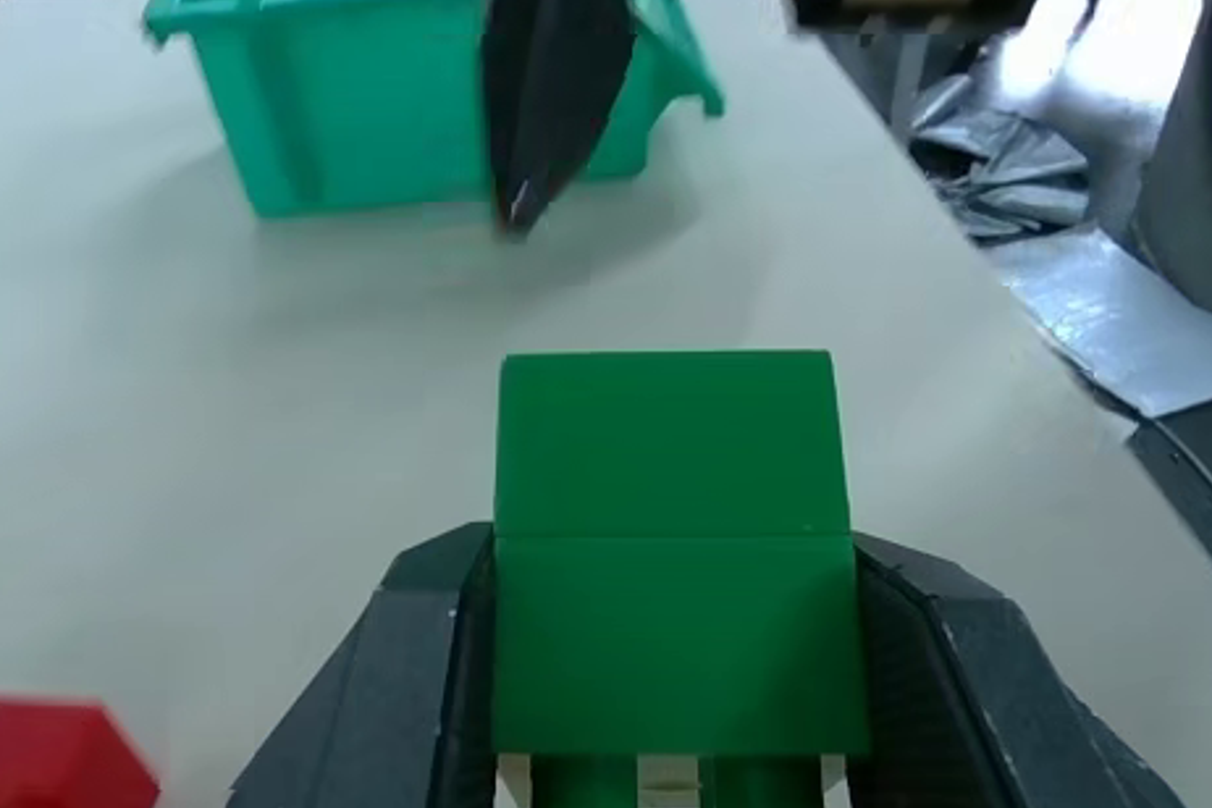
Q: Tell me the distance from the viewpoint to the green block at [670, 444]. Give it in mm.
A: 95 mm
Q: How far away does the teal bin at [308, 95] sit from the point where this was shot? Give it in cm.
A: 34.0 cm
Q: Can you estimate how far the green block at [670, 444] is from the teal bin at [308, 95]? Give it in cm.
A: 29.5 cm
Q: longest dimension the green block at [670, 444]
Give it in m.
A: 0.031 m
